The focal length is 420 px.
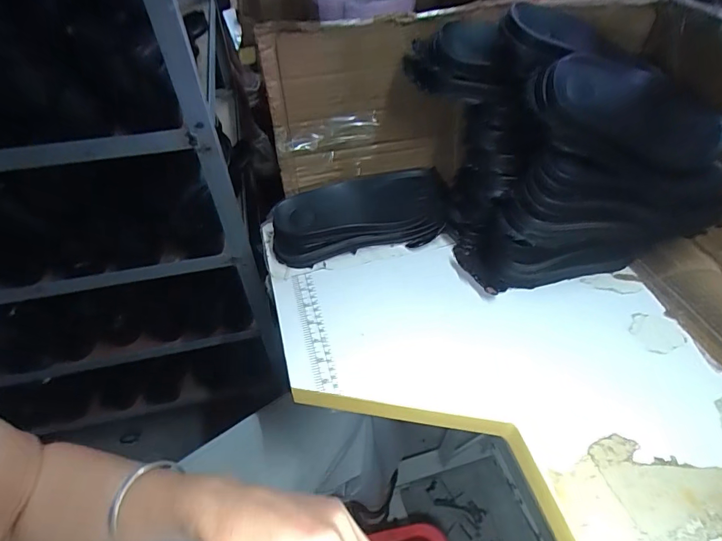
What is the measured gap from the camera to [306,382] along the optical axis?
435mm

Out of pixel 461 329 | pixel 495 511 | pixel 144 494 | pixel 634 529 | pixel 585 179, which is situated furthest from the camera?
pixel 495 511

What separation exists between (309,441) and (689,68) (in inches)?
27.45

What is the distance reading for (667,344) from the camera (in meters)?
0.471

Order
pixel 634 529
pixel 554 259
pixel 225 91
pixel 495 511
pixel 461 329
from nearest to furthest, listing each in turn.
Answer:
1. pixel 634 529
2. pixel 554 259
3. pixel 461 329
4. pixel 495 511
5. pixel 225 91

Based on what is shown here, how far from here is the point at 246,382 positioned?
1.068 m

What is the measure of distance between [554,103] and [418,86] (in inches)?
6.06

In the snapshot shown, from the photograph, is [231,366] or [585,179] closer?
[585,179]

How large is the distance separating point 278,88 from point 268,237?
0.651 feet

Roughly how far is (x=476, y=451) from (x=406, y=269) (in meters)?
0.695

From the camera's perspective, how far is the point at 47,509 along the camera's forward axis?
321mm

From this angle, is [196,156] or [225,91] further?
[225,91]

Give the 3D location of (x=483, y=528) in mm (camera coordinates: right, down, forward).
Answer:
(296, 626, 1020)

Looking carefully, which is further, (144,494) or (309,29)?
(309,29)

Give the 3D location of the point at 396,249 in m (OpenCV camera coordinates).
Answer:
(0.048, -0.028, 0.567)

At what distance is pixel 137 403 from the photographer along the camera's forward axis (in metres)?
1.035

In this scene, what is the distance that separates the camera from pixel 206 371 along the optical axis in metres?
1.043

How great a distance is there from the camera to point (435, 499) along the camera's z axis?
3.545 feet

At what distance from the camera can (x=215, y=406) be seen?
1.078 metres

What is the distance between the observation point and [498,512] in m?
1.035

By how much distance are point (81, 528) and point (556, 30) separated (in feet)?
2.231

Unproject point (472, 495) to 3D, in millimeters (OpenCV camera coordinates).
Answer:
(284, 575, 1074)

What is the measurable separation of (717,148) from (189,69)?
63.1 cm
